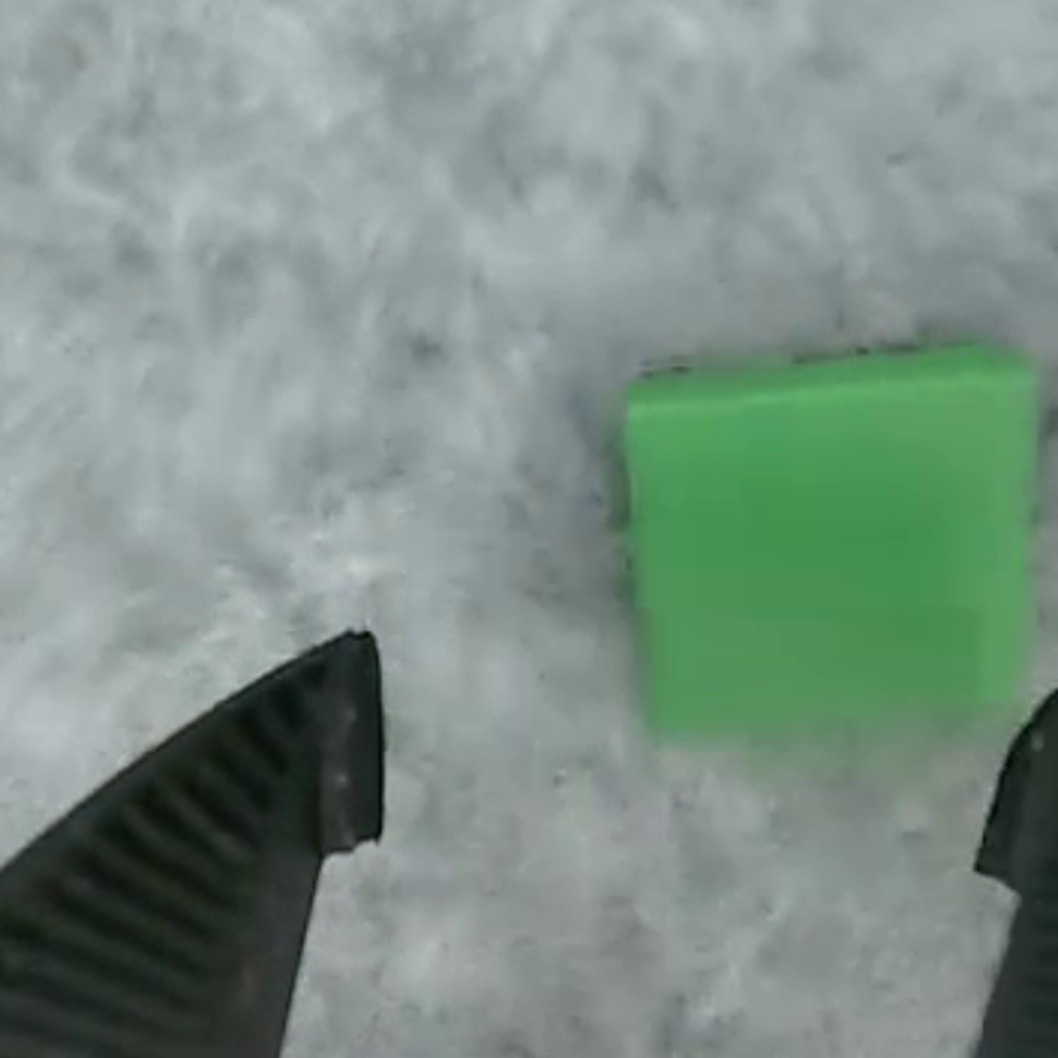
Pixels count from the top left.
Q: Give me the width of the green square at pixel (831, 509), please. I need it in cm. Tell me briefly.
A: Edge to edge, the green square at pixel (831, 509) spans 3.6cm.
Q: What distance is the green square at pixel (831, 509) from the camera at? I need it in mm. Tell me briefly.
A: The range from the camera to the green square at pixel (831, 509) is 124mm.
